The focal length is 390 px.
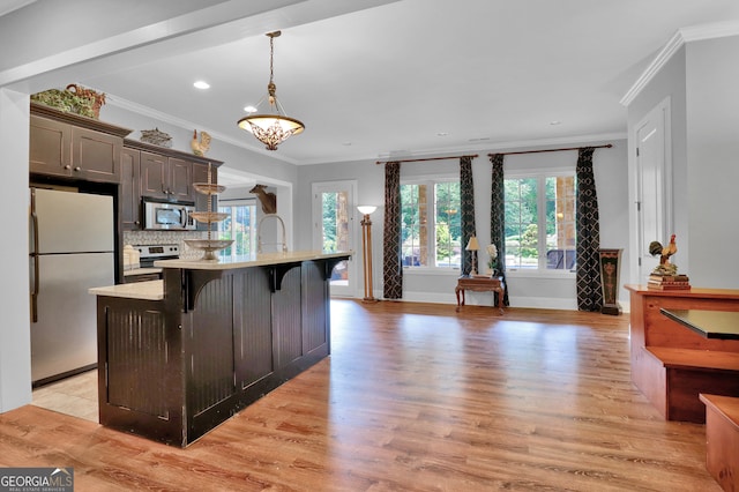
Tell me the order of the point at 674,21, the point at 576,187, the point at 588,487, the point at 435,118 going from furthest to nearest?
the point at 576,187, the point at 435,118, the point at 674,21, the point at 588,487

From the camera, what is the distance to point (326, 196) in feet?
25.3

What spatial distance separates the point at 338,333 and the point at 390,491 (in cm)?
309

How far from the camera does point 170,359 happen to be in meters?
2.21

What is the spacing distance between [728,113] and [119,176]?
5.16 metres

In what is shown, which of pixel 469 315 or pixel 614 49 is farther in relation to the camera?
pixel 469 315

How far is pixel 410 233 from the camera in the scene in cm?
715

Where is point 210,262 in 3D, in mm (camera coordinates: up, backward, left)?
(-93, -2158, 882)

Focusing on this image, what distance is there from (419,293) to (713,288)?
4.47 m

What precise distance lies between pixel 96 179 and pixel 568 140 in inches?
246

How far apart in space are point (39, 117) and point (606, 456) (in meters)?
4.49

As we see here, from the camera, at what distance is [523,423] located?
2.43m

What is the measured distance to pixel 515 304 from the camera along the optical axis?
6457 mm

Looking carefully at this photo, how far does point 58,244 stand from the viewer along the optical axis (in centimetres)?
313

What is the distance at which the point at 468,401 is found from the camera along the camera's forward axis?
277cm

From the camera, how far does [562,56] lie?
11.1ft

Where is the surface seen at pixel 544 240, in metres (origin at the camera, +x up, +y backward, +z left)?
(0.08, -6.32, -2.84)

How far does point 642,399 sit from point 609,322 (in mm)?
2767

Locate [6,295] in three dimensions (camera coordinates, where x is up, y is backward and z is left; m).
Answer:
(-0.33, -2.59, 2.42)

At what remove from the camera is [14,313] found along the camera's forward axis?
263 cm

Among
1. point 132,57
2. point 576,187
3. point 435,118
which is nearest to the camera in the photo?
point 132,57

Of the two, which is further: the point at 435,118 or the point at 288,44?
the point at 435,118

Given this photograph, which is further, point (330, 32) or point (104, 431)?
point (330, 32)
